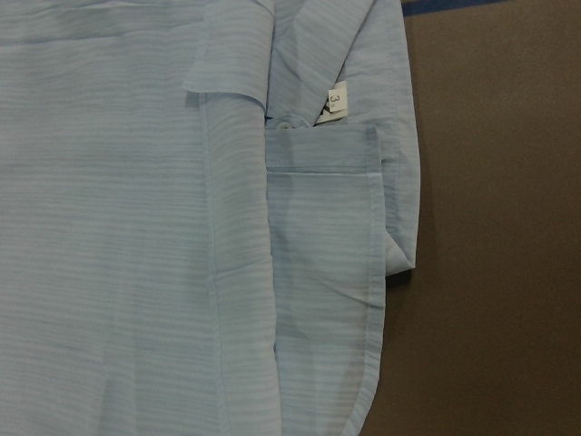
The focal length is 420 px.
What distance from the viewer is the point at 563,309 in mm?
221

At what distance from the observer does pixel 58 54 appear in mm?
347

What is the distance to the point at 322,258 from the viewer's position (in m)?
0.255

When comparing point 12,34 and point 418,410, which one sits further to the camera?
point 12,34

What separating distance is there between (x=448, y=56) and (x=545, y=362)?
183 millimetres

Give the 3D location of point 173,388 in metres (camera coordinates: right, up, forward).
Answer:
(-0.076, -0.111, 0.272)

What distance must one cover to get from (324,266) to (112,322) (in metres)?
0.155

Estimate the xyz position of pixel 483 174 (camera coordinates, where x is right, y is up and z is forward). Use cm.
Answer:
(11.1, 2.4, 24.2)

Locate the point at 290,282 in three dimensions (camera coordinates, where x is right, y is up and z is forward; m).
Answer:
(-0.001, -0.041, 0.262)

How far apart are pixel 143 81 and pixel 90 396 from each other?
0.229 m

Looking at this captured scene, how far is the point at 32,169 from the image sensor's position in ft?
1.088

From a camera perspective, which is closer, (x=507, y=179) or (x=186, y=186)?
(x=507, y=179)

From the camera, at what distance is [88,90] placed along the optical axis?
0.331m

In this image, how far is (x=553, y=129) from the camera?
236mm

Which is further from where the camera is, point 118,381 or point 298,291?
point 118,381

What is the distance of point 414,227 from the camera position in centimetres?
24.5

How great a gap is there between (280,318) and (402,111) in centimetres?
14.9

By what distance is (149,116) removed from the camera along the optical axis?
31.1 centimetres

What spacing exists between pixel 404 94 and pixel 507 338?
154 millimetres

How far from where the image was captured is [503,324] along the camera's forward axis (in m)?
0.227

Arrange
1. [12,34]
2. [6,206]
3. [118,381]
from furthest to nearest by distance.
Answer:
[12,34] → [6,206] → [118,381]

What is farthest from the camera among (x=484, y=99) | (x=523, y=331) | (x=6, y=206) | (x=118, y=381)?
(x=6, y=206)

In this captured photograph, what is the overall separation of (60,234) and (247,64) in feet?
0.616
